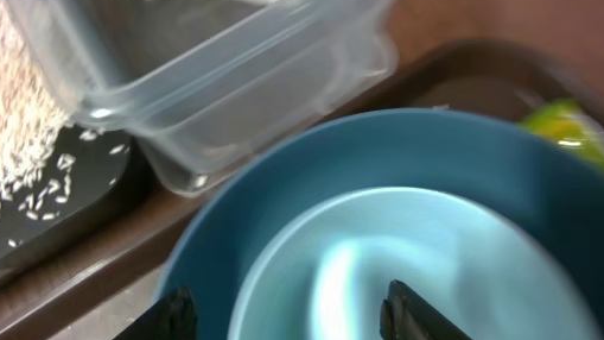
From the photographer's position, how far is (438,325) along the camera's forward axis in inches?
2.79

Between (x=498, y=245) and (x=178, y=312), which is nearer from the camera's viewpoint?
(x=178, y=312)

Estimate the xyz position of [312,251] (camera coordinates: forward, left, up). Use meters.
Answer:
(0.168, -0.004, -0.035)

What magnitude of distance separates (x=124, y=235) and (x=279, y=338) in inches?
3.80

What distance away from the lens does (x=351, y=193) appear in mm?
166

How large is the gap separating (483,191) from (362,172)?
5.2cm

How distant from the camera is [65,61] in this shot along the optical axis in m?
0.112

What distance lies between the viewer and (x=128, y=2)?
0.234 meters

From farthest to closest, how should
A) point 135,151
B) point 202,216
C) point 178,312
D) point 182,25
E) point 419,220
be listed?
1. point 182,25
2. point 135,151
3. point 419,220
4. point 202,216
5. point 178,312

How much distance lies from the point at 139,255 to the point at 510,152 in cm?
17.2

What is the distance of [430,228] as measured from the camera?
0.168 metres

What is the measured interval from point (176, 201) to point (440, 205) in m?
0.128

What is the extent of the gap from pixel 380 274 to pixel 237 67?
0.110m

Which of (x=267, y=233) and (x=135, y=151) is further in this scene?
(x=135, y=151)

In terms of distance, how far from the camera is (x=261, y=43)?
0.363ft

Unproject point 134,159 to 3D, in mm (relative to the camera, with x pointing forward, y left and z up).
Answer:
(196, 87, 5)

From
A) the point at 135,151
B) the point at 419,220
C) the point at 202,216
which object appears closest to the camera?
the point at 202,216

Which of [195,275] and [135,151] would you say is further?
[135,151]

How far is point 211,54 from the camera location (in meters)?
0.108

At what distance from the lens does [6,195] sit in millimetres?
201

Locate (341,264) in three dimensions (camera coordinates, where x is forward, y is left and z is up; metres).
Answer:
(0.173, -0.017, -0.042)

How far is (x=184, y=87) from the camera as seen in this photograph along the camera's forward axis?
0.110 metres

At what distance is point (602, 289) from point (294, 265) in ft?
0.386
